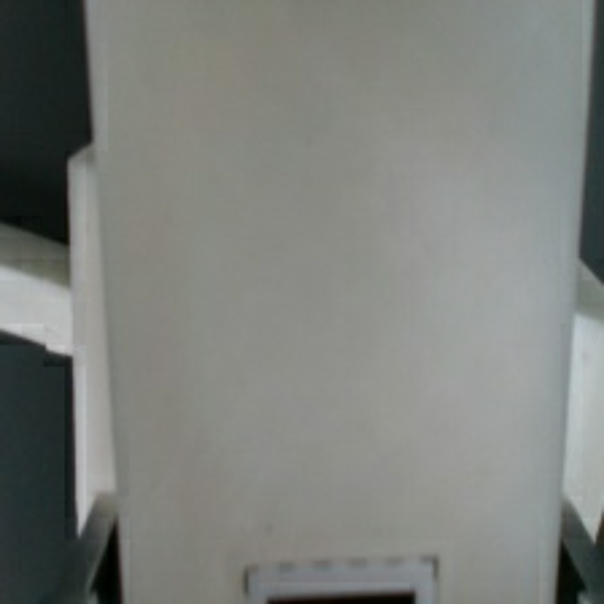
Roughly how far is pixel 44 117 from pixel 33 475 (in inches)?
5.15

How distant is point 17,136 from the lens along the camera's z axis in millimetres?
231

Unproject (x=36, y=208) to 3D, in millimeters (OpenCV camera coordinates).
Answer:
(-151, -28, 239)

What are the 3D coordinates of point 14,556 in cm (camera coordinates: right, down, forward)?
(-19.6, 9.8, 28.6)

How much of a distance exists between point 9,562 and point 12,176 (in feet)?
0.499

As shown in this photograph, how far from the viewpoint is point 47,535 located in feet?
0.921

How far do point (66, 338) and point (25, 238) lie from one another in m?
0.046

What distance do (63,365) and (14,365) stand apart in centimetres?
3.1

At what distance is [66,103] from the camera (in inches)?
8.89

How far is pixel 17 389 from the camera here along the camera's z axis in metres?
0.261

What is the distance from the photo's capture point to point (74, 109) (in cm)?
22.6

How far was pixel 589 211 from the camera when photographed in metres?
0.213

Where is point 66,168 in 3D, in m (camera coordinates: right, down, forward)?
(-0.131, -0.039, 0.233)

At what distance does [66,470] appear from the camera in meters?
0.270

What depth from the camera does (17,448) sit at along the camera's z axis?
26.9cm

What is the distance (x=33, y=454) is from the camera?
0.269 metres
